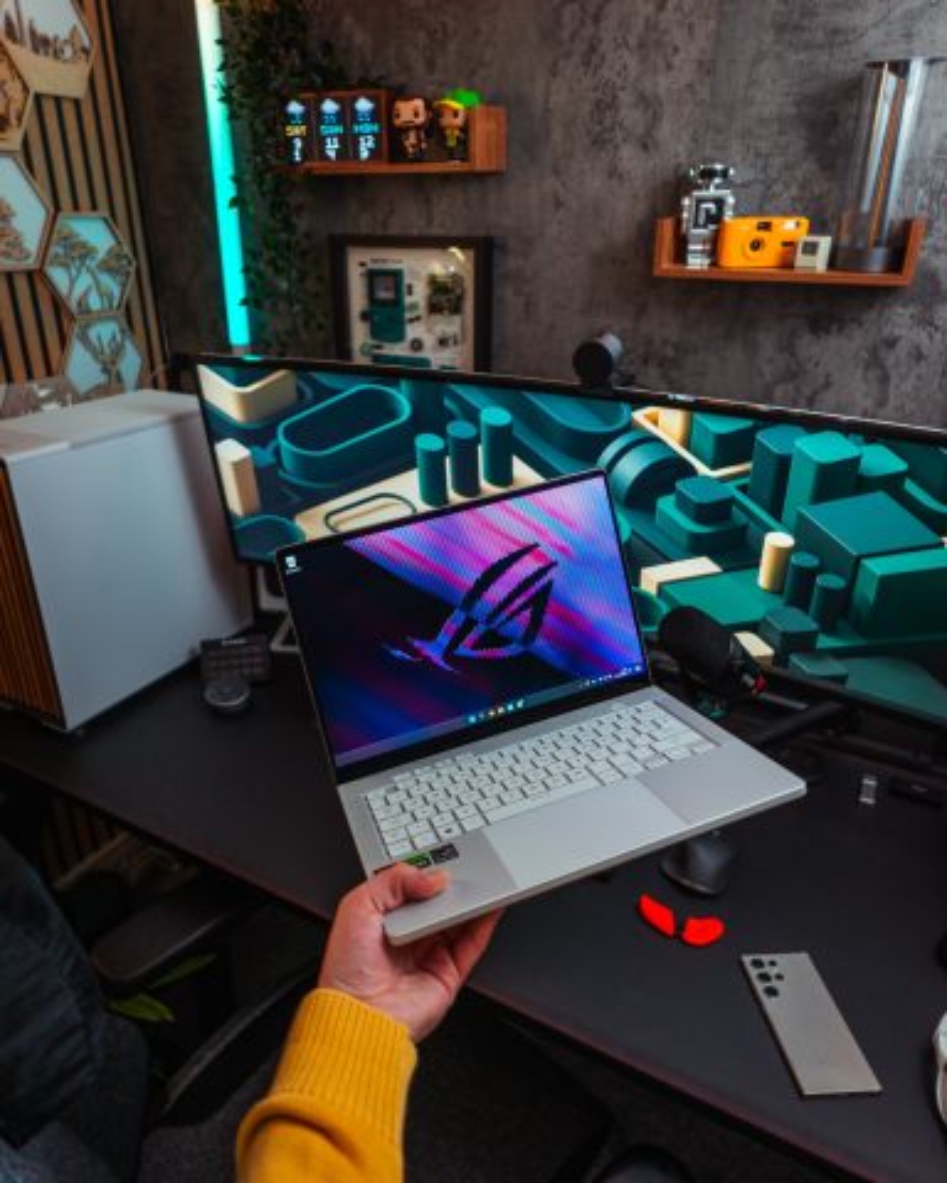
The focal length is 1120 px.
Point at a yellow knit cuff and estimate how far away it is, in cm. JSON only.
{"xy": [348, 1061], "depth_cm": 69.8}
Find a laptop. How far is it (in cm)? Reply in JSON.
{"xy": [504, 703], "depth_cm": 95.0}
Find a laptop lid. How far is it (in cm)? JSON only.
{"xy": [464, 619], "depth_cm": 94.2}
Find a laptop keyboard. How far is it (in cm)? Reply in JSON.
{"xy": [526, 775], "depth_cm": 89.6}
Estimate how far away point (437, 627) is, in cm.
93.7
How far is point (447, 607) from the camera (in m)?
0.938
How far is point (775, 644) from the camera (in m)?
0.994
